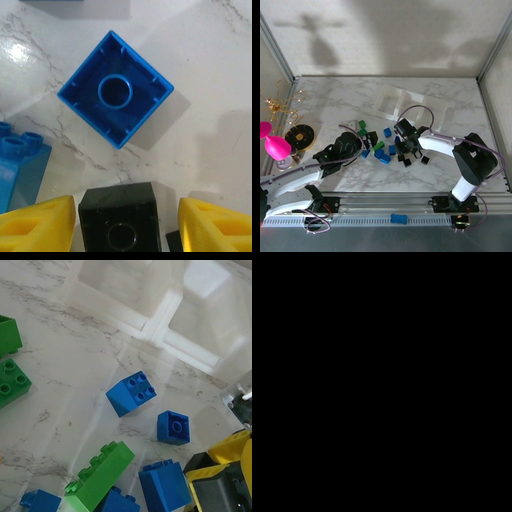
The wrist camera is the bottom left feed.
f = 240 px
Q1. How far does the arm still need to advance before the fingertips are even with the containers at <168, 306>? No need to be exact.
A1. about 229 millimetres

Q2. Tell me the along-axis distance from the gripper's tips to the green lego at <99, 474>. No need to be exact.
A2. about 67 millimetres

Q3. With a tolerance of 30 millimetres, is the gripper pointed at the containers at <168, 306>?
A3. no

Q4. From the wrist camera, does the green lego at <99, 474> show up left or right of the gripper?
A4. left

